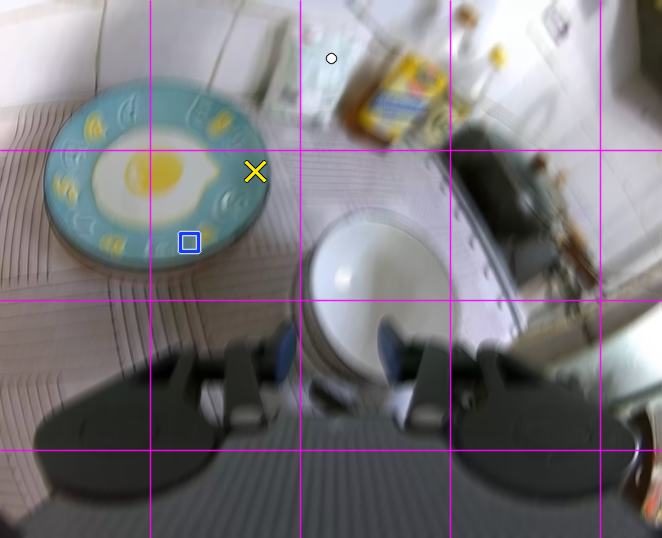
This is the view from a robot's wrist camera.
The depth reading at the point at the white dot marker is 32 cm.
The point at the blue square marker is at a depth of 21 cm.
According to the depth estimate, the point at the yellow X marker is 25 cm from the camera.
